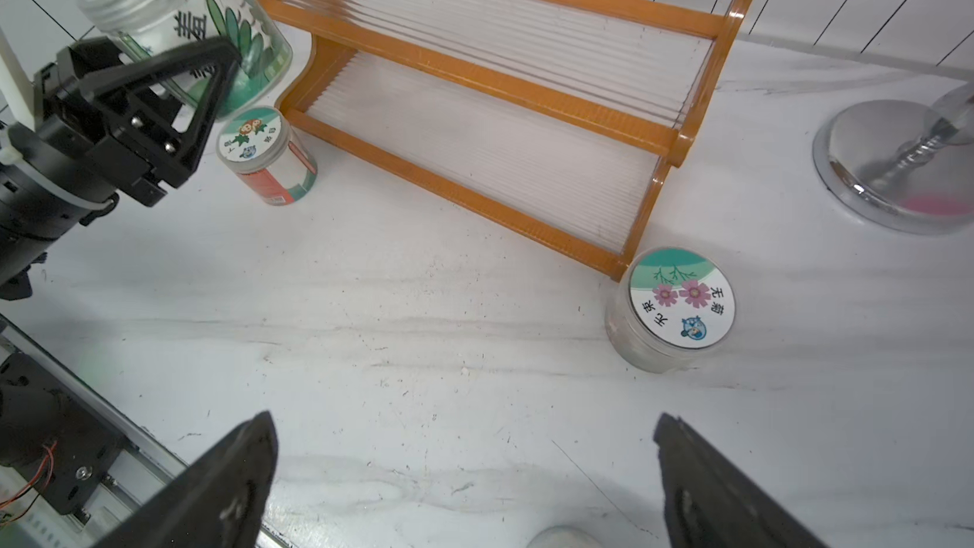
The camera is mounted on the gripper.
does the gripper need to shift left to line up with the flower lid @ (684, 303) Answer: no
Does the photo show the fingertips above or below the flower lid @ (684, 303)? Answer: below
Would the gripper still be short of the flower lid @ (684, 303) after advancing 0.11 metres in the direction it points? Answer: yes
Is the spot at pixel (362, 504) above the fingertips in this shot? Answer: no
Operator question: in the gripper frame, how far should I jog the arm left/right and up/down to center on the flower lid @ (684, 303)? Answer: right 0.170 metres / down 0.104 metres
